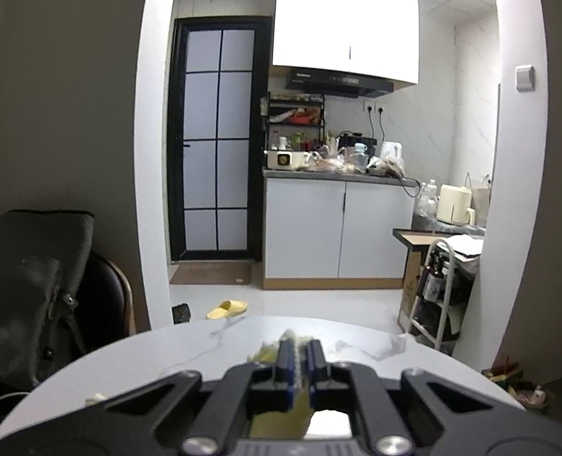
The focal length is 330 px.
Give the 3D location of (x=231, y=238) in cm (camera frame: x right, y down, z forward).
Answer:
(-38.8, 7.9, 257.1)

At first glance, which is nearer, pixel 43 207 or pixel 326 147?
pixel 43 207

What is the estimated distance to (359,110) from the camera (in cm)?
232.3

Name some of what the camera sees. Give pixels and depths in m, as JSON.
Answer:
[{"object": "metal rack", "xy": [449, 282], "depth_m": 1.145}, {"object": "dark backpack", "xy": [20, 296], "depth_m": 0.491}]

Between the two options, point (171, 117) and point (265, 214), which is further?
point (171, 117)

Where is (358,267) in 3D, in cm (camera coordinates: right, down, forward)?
(51.5, 25.6, 212.5)

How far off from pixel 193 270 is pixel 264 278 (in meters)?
0.661

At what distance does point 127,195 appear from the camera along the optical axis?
71.3 cm

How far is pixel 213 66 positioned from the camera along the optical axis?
2.214 m

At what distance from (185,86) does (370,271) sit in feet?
6.208

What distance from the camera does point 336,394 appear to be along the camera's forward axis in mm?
90

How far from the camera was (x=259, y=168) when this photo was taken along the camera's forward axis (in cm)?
239.6

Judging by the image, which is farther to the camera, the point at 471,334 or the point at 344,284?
the point at 344,284

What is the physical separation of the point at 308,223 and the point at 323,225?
95 millimetres

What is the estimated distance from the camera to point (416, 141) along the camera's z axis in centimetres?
239.1

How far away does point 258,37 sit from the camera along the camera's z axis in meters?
2.163

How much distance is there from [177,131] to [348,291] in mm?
1678

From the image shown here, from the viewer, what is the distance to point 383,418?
0.062 meters
